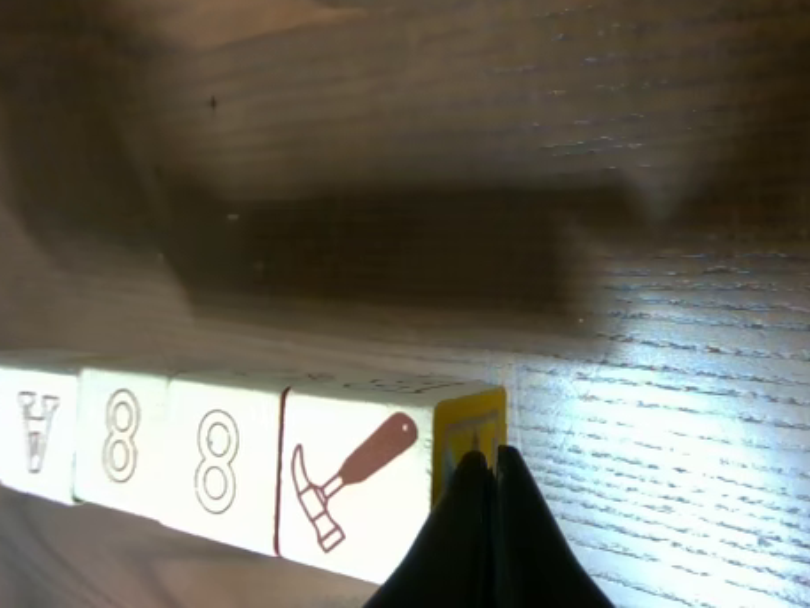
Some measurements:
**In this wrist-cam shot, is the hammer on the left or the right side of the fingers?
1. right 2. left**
2

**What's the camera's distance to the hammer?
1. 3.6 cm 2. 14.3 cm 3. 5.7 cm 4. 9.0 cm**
4

